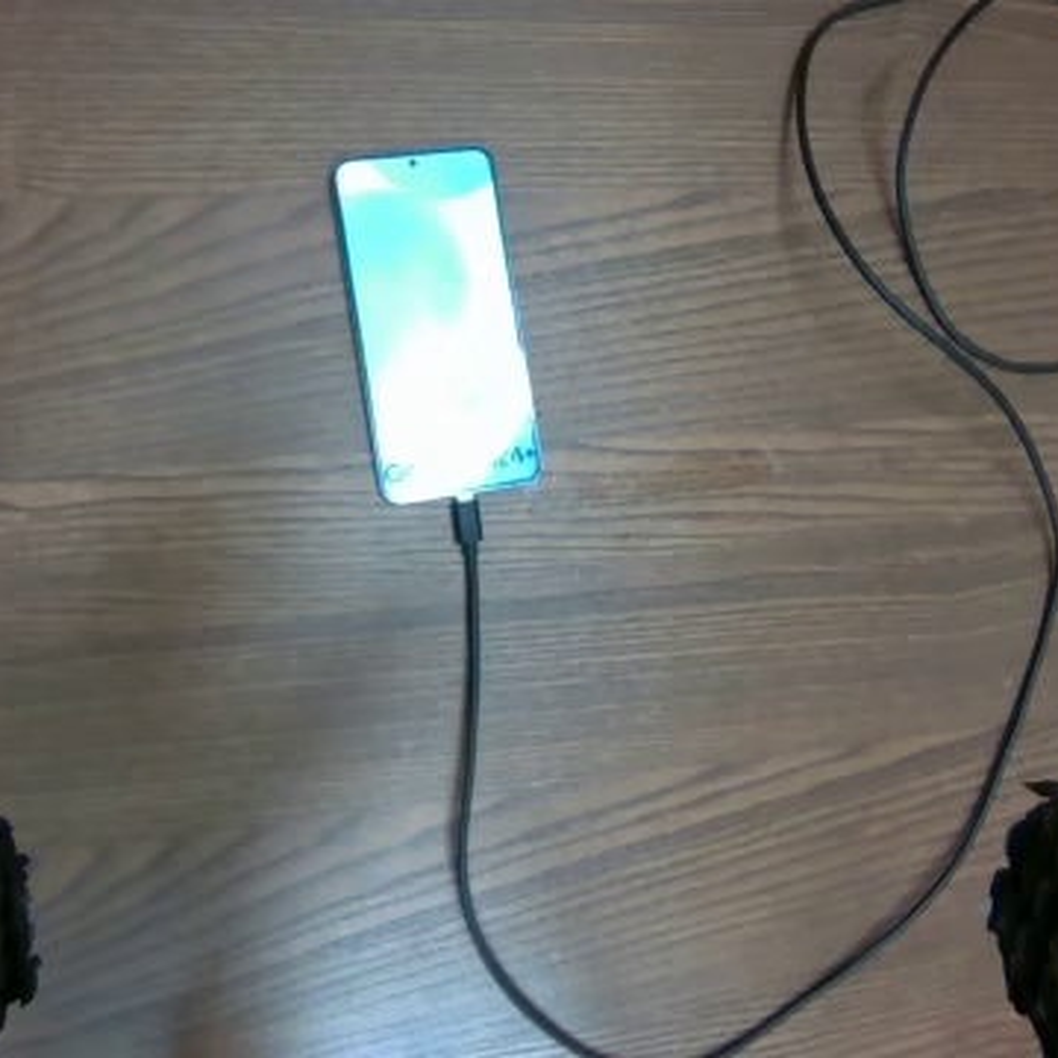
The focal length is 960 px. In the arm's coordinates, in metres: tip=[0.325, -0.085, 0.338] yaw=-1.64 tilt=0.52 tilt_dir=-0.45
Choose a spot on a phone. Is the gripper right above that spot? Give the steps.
Phone: pixel (415, 201)
Going straight down, the gripper lands at: (324, 622)
Error right in the picture ≈ 0.037 m
Error up in the picture ≈ 0.193 m
Picture right, in the arm's axes = (cos(yaw), sin(yaw)) = (cos(-1.64), sin(-1.64)) = (-0.069, -0.998)
Picture up, in the arm's axes = (-sin(yaw), cos(yaw)) = (0.998, -0.069)
Move = error right × picture right + error up × picture up = 0.037 × (-0.069, -0.998) + 0.193 × (0.998, -0.069) = (0.190, -0.050) m
New position = tip + move = (0.325, -0.085) + (0.190, -0.050) = (0.515, -0.135) m
Length of the move = √(0.190² + (-0.050)²) = 0.196 m
Lined up (within 0.02 m)? 0.196 ≥ 0.02, so no
